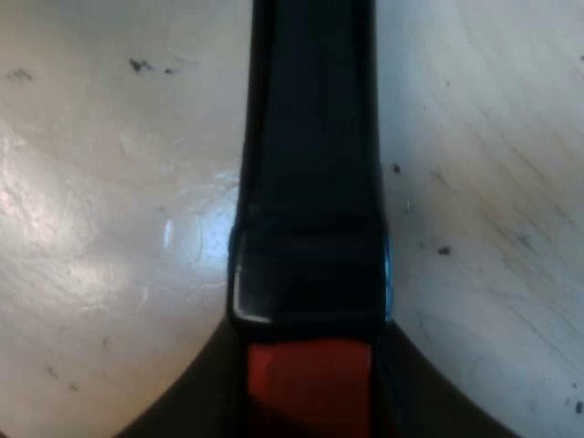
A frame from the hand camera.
depth from camera for the spot at (358, 24)
[centimetres] Approx. 9.9 centimeters.
Could you tell me how far apart the spot at (349, 203) and the spot at (358, 24) really are? [centimetres] Approx. 3.3 centimeters.
Does the spot at (349, 203) or the spot at (468, 29) sit farther from the camera? The spot at (468, 29).
What distance separates the spot at (255, 95) from the camera? [centimetres] Approx. 9.8 centimeters.
